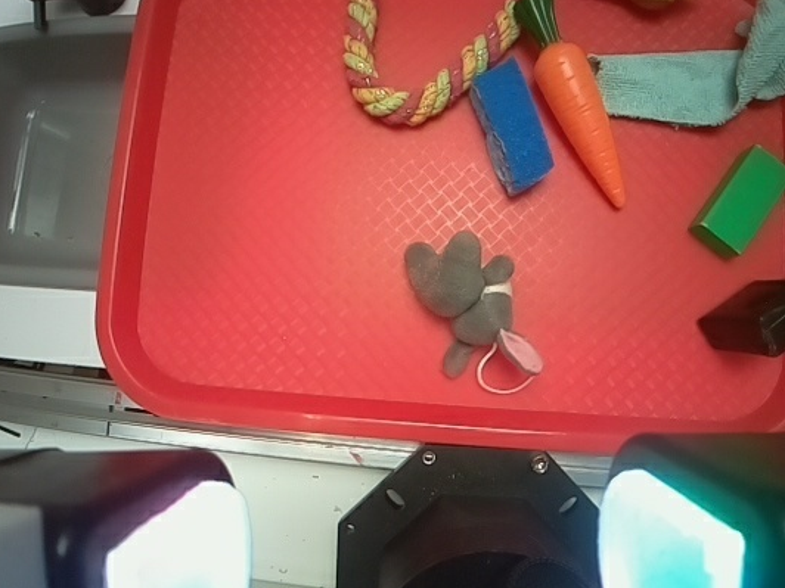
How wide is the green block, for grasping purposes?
3.2 cm
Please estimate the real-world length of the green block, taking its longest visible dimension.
6.5 cm
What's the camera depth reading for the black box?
22.5 cm
